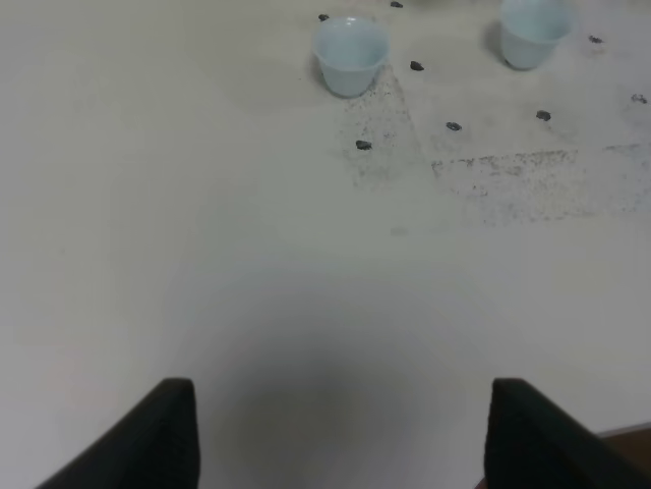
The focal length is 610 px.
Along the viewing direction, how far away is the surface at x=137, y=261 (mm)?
381 mm.

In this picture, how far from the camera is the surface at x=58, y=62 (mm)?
472 mm.

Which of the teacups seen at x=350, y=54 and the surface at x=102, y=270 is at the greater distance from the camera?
The teacups seen at x=350, y=54.

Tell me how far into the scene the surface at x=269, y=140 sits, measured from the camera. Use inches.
17.3 in.

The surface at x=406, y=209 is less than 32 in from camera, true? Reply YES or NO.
YES.

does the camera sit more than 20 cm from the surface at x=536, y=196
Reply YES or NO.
YES.

